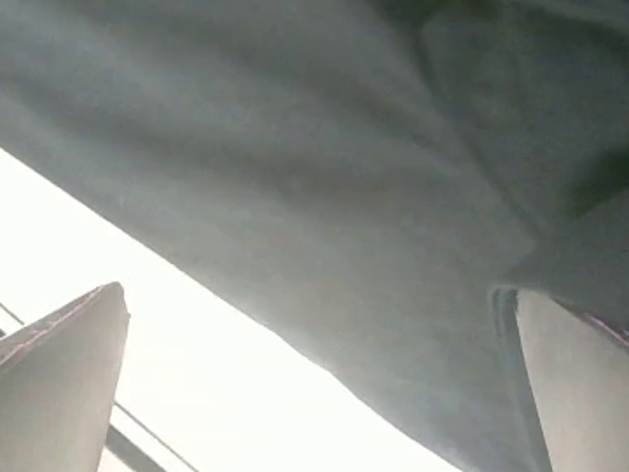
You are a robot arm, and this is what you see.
How much further away from here is the spot at pixel (177, 348) than the spot at pixel (34, 355)? Roughly is fine. Tell me briefly.
Answer: Approximately 171 millimetres.
How much further away from here is the spot at pixel (4, 116) than the spot at pixel (327, 198)? Roughly is fine. Tell me briefly.
Answer: Approximately 54 millimetres.
How much further away from here is the spot at pixel (182, 175) than the spot at pixel (339, 100)? Roughly is fine. Tell me briefly.
Answer: Approximately 41 millimetres.
Find the distance between the spot at pixel (212, 387) and the camera. Roughly is fine. Tell me briefly.
Answer: Approximately 277 millimetres.
